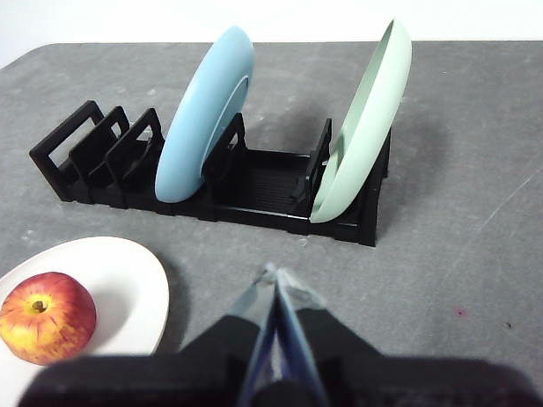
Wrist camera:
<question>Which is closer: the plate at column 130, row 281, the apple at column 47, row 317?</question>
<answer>The apple.</answer>
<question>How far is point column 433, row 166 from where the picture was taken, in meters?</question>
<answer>0.466m.</answer>
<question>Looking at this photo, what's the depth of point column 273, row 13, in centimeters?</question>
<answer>74.5cm.</answer>
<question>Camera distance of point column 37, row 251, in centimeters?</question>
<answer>45.9cm.</answer>
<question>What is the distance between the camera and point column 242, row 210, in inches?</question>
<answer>17.0in.</answer>
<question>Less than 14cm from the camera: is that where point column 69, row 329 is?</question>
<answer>No.</answer>
